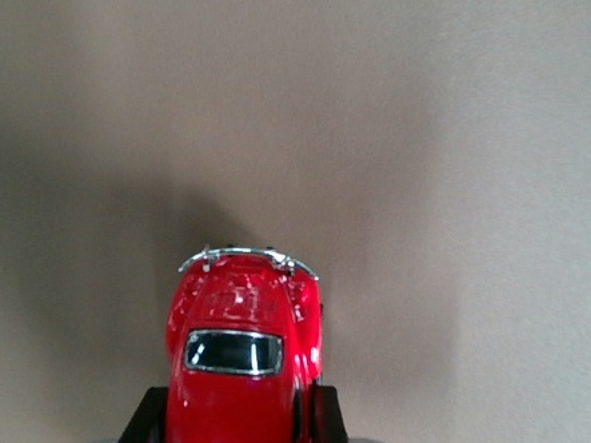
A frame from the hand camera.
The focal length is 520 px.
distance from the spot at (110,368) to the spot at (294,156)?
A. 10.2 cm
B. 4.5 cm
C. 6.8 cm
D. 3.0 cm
A
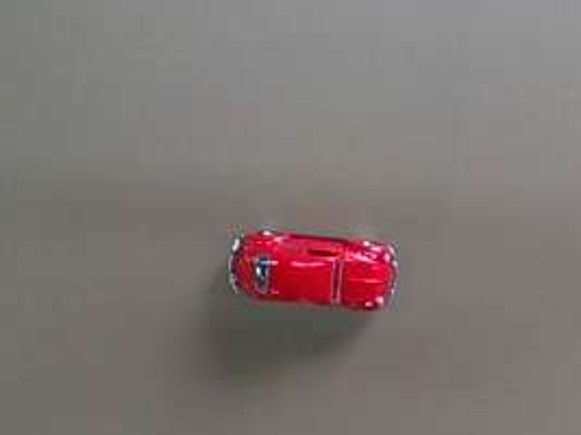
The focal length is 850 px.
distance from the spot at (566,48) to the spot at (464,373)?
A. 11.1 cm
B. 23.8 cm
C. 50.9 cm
B
